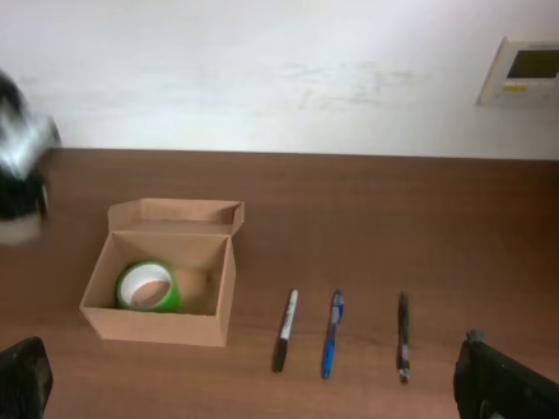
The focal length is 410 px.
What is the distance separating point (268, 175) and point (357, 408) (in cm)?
46.7

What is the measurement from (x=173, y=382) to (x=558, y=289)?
61.5 cm

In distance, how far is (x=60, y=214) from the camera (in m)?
0.782

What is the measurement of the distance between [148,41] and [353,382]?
2.131 feet

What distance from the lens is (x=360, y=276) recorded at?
0.697 meters

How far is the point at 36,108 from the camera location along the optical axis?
32.88 inches

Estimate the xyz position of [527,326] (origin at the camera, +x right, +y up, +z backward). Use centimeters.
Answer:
(37.1, -17.6, -64.0)

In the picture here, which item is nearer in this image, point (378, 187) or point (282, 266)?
point (282, 266)

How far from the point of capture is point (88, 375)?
58.1 cm

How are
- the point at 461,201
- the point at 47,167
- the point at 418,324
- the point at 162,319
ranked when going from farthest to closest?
the point at 47,167 → the point at 461,201 → the point at 418,324 → the point at 162,319

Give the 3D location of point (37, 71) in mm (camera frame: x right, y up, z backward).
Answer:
(-470, 267, -768)

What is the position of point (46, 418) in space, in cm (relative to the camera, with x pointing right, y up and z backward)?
(-31.8, -28.5, -54.1)

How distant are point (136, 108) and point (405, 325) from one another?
2.116ft

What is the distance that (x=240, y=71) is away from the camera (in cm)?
76.0

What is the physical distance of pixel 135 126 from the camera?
0.865 m

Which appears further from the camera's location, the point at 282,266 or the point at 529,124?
the point at 529,124

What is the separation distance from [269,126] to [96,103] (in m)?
0.358

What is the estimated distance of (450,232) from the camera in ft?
2.501

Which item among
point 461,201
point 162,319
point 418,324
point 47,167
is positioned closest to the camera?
point 162,319

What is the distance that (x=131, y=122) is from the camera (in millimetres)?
856

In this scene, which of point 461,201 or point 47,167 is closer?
point 461,201

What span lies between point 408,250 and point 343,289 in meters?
0.145

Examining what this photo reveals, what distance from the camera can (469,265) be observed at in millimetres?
714
